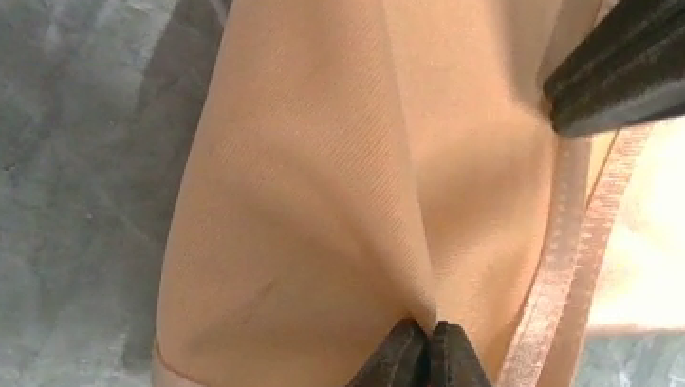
* **estimated depth of the spot at pixel [520, 380]:** 7 inches
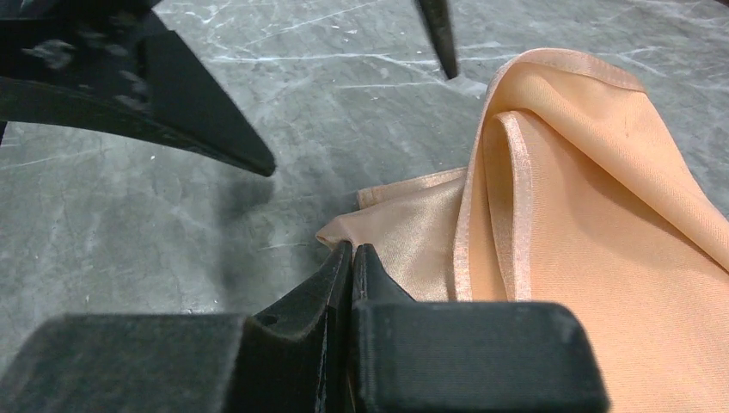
* **estimated depth of the spot at pixel [666, 33]:** 9 inches
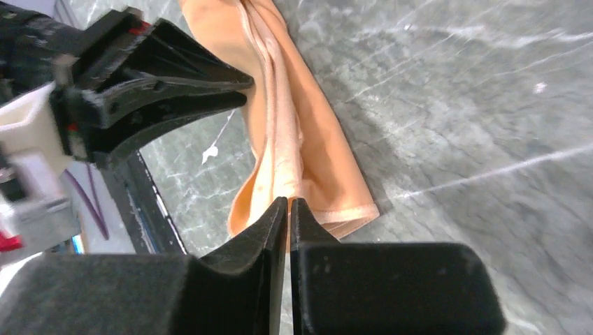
* **estimated depth of the spot at pixel [215, 37]:** 10 inches
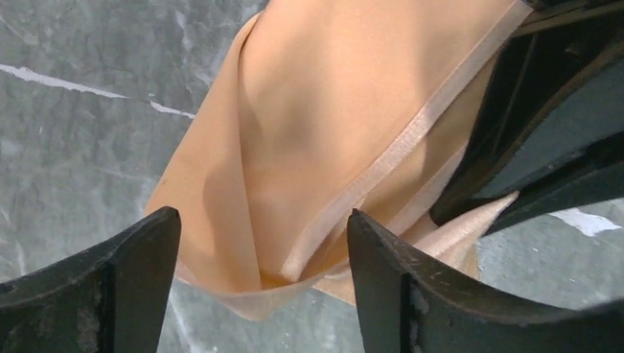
* **estimated depth of the spot at pixel [213, 56]:** 7 inches
